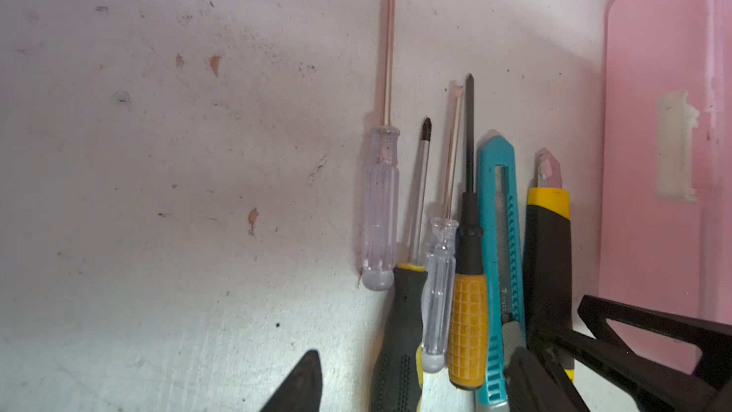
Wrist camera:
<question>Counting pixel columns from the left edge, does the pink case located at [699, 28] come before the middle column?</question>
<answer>No</answer>
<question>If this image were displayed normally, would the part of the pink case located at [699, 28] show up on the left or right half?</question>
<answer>Right</answer>
